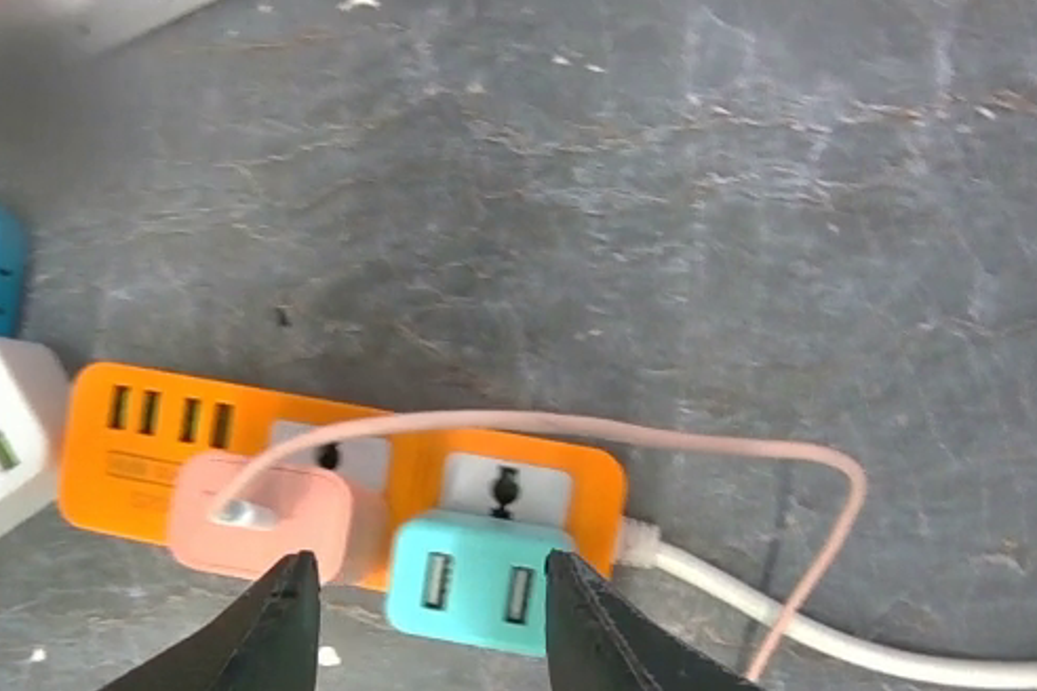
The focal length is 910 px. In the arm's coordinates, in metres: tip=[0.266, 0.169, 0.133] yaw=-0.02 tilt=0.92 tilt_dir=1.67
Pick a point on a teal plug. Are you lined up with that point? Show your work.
Teal plug: at (466, 563)
Going straight down, the gripper lands at: (472, 550)
Error right in the image ≈ -0.001 m
Error up in the image ≈ -0.003 m
Image right, in the arm's axes = (cos(yaw), sin(yaw)) = (cos(-0.02), sin(-0.02)) = (1.000, -0.020)
Image up, in the arm's axes = (-sin(yaw), cos(yaw)) = (0.020, 1.000)
Move = error right × image right + error up × image up = -0.001 × (1.000, -0.020) + (-0.003) × (0.020, 1.000) = (-0.001, -0.003) m
Target = tip + move = (0.266, 0.169) + (-0.001, -0.003) = (0.265, 0.166) m
Length of the move = √((-0.001)² + (-0.003)²) = 0.003 m
Lined up (within 0.02 m)? 0.003 < 0.02, so yes
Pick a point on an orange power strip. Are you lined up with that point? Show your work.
Orange power strip: at (150, 416)
Going straight down, the gripper lands at: (472, 550)
Error right in the image ≈ -0.097 m
Error up in the image ≈ 0.034 m
Image right, in the arm's axes = (cos(yaw), sin(yaw)) = (cos(-0.02), sin(-0.02)) = (1.000, -0.020)
Image up, in the arm's axes = (-sin(yaw), cos(yaw)) = (0.020, 1.000)
Move = error right × image right + error up × image up = -0.097 × (1.000, -0.020) + 0.034 × (0.020, 1.000) = (-0.096, 0.036) m
Target = tip + move = (0.266, 0.169) + (-0.096, 0.036) = (0.170, 0.205) m
Length of the move = √((-0.096)² + 0.036²) = 0.103 m
Lined up (within 0.02 m)? 0.103 ≥ 0.02, so no
